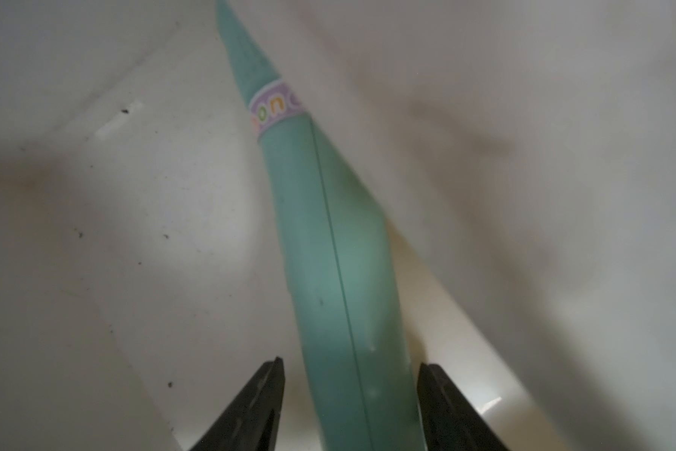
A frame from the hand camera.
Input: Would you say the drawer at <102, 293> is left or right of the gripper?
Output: To grasp the drawer at <102, 293>, the jaws have to slide left.
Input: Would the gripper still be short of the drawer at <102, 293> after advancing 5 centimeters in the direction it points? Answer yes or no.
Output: No.
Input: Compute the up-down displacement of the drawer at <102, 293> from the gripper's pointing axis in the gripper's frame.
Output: The tool-frame vertical offset from the gripper line to the drawer at <102, 293> comes out to 1.7 centimeters up.
